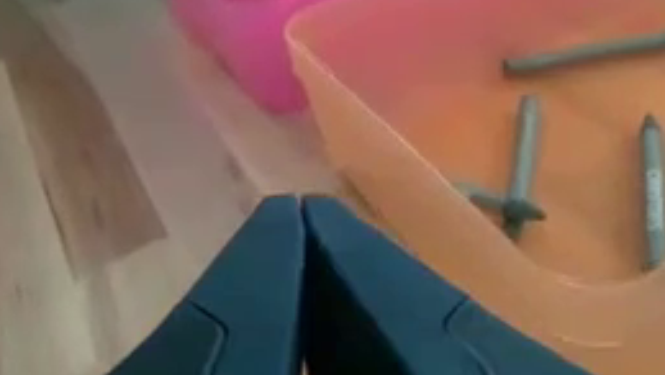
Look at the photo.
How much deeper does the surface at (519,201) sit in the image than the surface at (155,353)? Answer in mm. about 261 millimetres
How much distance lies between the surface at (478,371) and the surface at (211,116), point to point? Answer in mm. about 366 millimetres
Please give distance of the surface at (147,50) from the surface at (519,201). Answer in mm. about 257 millimetres
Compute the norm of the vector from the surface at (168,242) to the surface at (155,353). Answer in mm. about 293 millimetres
